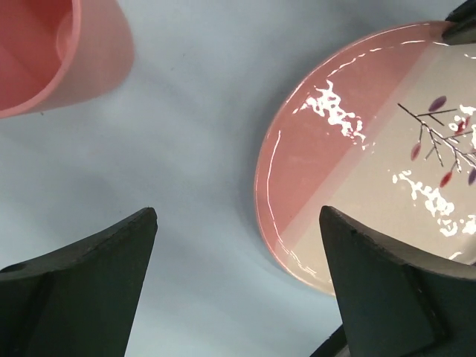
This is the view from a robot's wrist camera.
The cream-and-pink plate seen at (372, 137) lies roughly 11.8 cm from the fingertips.
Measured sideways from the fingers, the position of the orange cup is 5.5 cm left.
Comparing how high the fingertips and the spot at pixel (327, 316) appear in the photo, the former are higher.
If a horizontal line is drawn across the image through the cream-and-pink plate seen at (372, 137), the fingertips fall below it.
